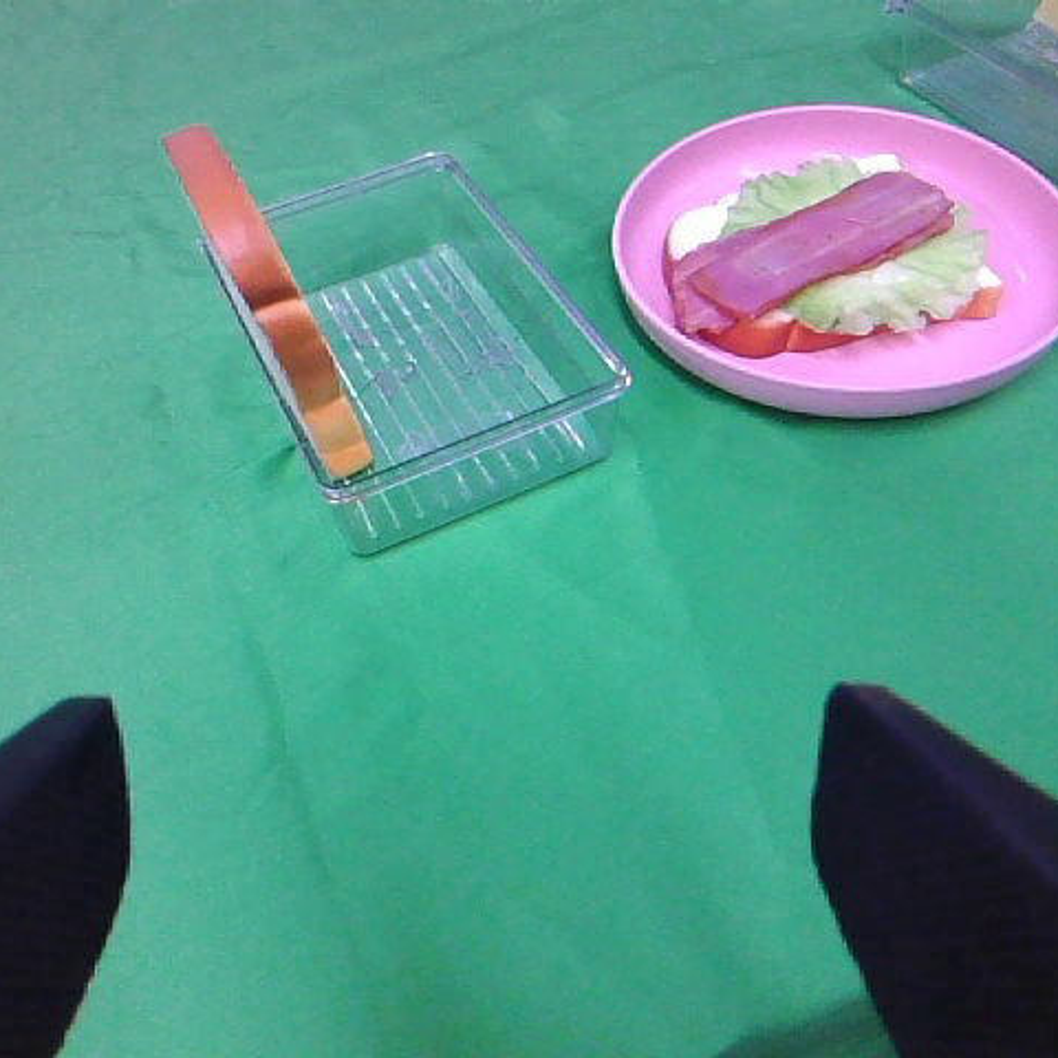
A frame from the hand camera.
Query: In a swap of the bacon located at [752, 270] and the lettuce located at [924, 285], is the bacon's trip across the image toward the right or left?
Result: right
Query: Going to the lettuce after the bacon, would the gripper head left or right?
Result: right
